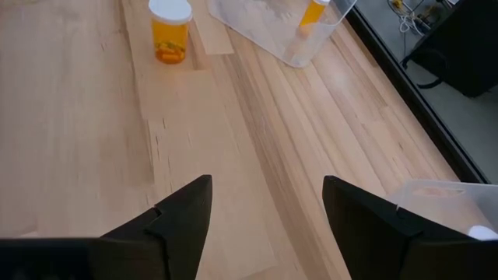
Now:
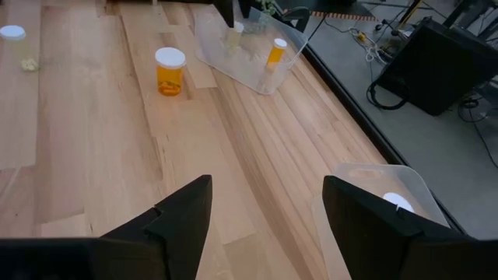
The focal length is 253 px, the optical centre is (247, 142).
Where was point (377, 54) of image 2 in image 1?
[413, 23]
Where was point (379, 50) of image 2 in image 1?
[416, 19]
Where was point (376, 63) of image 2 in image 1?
[411, 34]
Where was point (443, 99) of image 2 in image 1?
[486, 79]
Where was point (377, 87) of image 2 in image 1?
[409, 63]
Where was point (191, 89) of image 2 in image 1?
[199, 54]
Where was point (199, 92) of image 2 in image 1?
[210, 60]
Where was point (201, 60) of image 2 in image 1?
[214, 16]
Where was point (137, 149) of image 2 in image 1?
[121, 137]
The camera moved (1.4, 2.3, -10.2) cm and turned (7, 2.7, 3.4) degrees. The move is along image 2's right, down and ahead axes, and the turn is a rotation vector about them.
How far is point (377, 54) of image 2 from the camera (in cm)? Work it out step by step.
Match in image 1: (413, 23)
Lens distortion: small
With the camera's turn undone = (413, 23) rotated by (-7, -2.7, -3.4) degrees = (383, 53)
Parallax in x = 383 - 377 = 6 px, too small to triangulate
Depth ~ 255.3 cm
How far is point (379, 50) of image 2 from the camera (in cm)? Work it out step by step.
Match in image 1: (416, 19)
Lens distortion: small
With the camera's turn undone = (416, 19) rotated by (-7, -2.7, -3.4) degrees = (385, 50)
Parallax in x = 385 - 379 = 6 px, too small to triangulate
Depth ~ 257.1 cm
